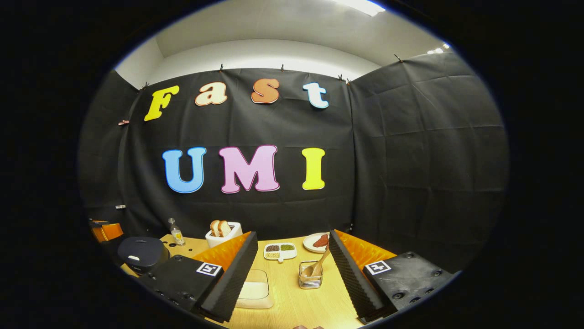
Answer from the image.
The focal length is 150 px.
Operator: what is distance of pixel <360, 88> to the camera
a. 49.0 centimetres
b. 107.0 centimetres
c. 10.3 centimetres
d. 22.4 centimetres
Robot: b.
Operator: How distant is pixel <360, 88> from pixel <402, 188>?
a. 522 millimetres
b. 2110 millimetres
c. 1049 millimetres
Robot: c.
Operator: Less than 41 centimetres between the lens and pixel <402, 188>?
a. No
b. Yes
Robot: a.
